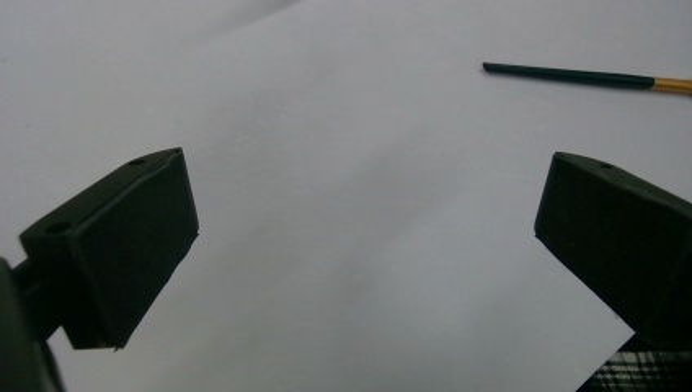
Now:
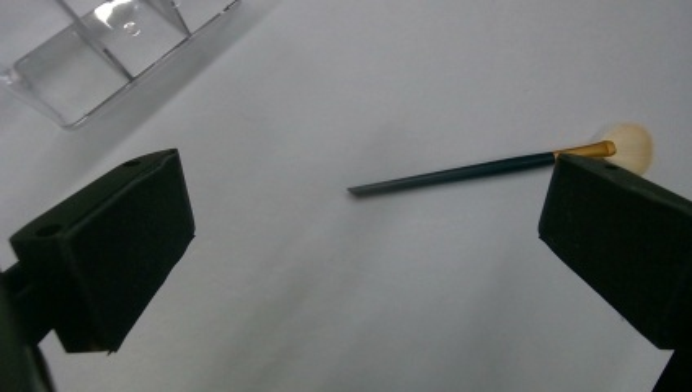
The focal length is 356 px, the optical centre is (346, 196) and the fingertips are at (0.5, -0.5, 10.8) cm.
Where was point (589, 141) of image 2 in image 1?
[688, 78]
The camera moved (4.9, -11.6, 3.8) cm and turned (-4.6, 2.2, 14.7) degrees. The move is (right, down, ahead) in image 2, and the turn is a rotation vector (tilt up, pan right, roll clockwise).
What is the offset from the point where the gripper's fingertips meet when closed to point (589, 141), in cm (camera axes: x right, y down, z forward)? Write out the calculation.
Same point in image 1: (688, 78)
Lens distortion: small
With the camera's turn undone = (688, 78) rotated by (4.6, -2.2, -14.7) degrees = (631, -33)
Shift in y = -33 - 141 = -174 px
Pixels from centre = -33 - 196 = -229 px
Depth = (focal length * move down - pixels from centre * move ahead) / shift = (356 * (-11.6) - (-229) * 3.8) / (-174) = (-4129.6 - (-870.2)) / (-174) = -3259.4 / (-174) = 18.7 cm
Right of the camera: about 13.0 cm
Down from the camera: about -2.9 cm
Offset = (right, down, depth) - fingertips = (13.0, -2.9, 18.7) - (0.5, -0.5, 10.8) = (12.5, -2.4, 7.9) cm
Between the fingers? no
